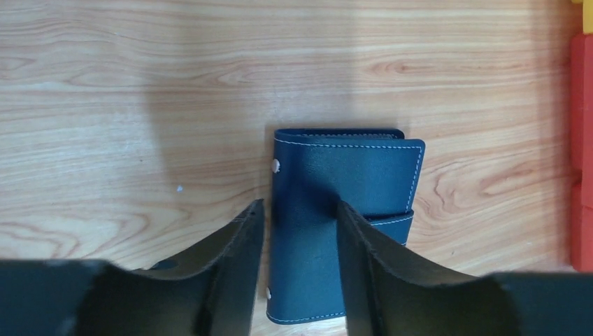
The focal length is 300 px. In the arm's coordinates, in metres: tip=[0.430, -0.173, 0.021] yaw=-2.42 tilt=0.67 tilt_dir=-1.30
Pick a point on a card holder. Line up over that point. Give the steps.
Card holder: at (350, 168)
Where the gripper would land: (299, 206)
Error right in the image ≈ 0.023 m
Error up in the image ≈ 0.020 m
Image right, in the arm's axes = (cos(yaw), sin(yaw)) = (cos(-2.42), sin(-2.42)) = (-0.751, -0.661)
Image up, in the arm's axes = (-sin(yaw), cos(yaw)) = (0.661, -0.751)
Move = error right × image right + error up × image up = 0.023 × (-0.751, -0.661) + 0.020 × (0.661, -0.751) = (-0.004, -0.030) m
Goal = tip + move = (0.430, -0.173) + (-0.004, -0.030) = (0.426, -0.203) m
Distance to move = √((-0.004)² + (-0.030)²) = 0.030 m
Lined up before moving (within 0.02 m)? 0.030 ≥ 0.02, so no
